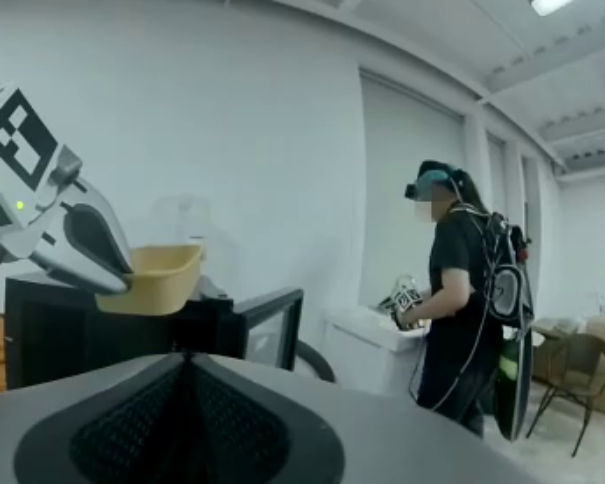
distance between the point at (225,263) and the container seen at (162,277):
3.5 ft
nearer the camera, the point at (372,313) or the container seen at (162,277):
the container seen at (162,277)
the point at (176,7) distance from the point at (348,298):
6.5 ft
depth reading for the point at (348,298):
5.4 ft
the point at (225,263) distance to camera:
4.2 ft
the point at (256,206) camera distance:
4.4 ft
